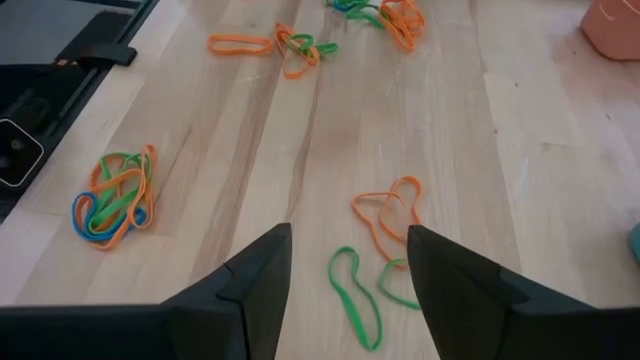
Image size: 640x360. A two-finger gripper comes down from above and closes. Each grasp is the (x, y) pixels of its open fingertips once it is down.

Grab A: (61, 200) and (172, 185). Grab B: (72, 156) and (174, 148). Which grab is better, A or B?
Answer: A

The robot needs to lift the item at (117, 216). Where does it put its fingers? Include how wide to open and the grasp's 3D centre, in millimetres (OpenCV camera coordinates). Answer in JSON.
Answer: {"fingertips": [[70, 200], [163, 187]], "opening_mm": 74, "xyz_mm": [-172, 11, 269]}

